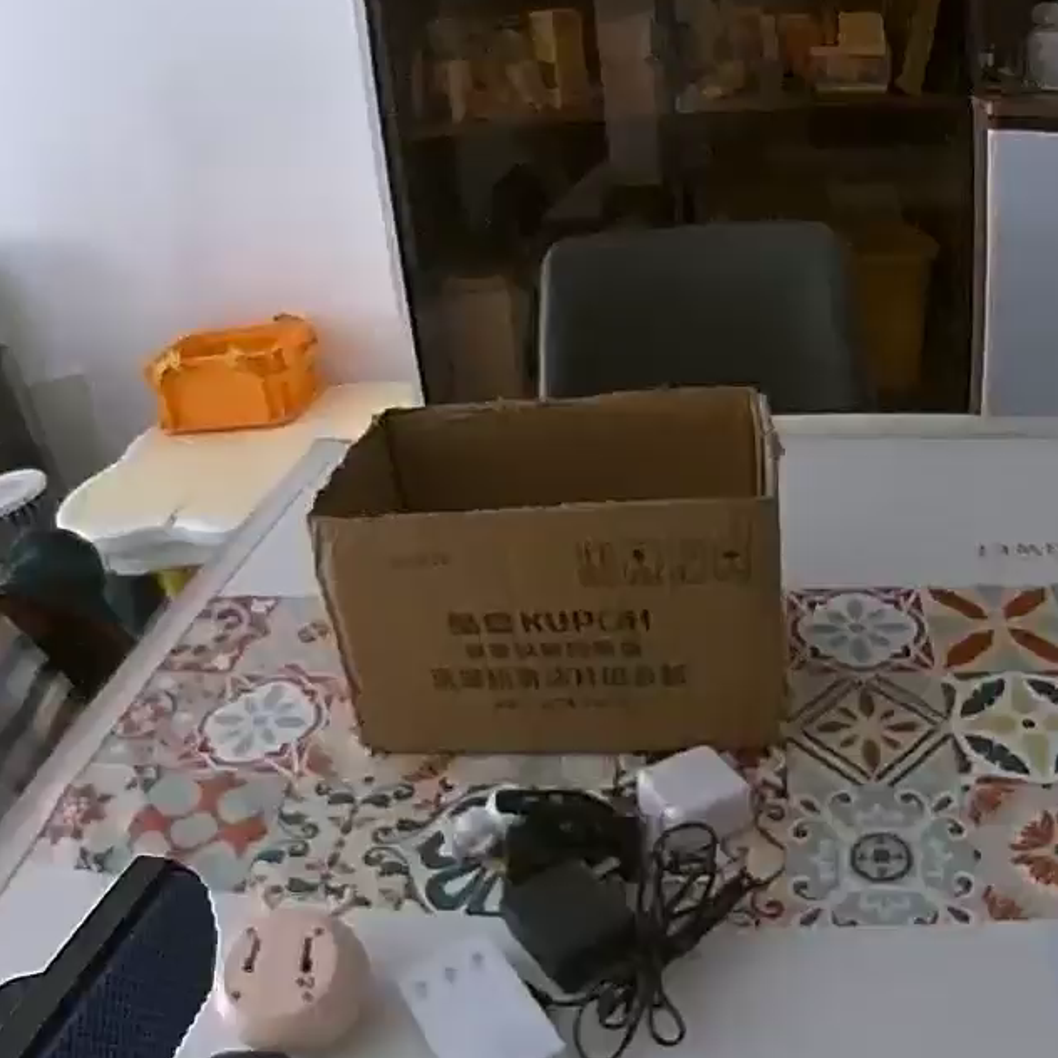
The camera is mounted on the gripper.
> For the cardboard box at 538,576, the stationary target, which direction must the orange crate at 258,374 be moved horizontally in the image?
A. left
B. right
B
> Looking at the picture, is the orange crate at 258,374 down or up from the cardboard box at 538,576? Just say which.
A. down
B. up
B
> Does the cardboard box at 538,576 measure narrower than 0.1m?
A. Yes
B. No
B
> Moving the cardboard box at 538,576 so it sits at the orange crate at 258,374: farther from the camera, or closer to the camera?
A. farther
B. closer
A
